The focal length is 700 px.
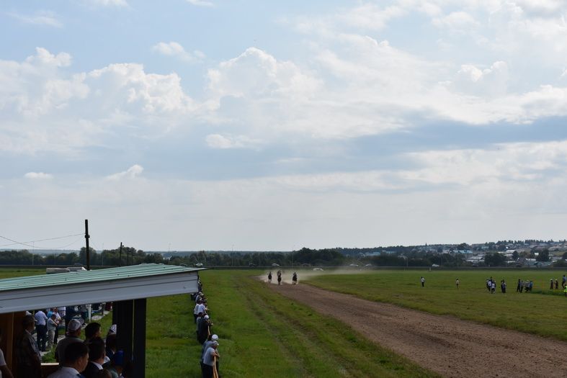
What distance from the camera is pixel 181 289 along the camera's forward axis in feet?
27.6

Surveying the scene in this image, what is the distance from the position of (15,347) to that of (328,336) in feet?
65.9

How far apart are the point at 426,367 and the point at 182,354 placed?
784 centimetres

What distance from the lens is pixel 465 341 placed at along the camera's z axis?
29188 mm

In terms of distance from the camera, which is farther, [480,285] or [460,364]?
[480,285]

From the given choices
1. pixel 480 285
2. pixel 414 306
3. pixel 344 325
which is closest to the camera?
pixel 344 325

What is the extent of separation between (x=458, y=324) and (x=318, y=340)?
35.1 feet

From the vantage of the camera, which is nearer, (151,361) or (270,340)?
(151,361)

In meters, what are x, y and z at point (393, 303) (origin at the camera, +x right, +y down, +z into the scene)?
(7.74, 8.10, 49.72)

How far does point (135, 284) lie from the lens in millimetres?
8375

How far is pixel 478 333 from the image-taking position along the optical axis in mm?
31922

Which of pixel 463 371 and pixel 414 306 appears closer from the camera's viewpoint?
pixel 463 371

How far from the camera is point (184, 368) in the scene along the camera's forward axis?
19844 millimetres

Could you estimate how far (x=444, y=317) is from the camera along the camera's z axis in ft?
131

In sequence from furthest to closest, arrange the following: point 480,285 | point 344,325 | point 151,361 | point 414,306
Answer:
point 480,285, point 414,306, point 344,325, point 151,361

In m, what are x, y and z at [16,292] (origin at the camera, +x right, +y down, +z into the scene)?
(-2.98, 1.16, 7.84)

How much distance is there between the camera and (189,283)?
8367 millimetres

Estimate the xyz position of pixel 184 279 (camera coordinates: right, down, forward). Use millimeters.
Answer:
(-1182, 1087, 8422)

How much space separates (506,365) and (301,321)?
13840mm

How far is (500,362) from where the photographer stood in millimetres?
24016

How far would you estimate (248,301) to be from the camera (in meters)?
50.3

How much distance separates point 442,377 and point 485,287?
55036mm

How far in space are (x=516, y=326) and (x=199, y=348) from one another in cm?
1717
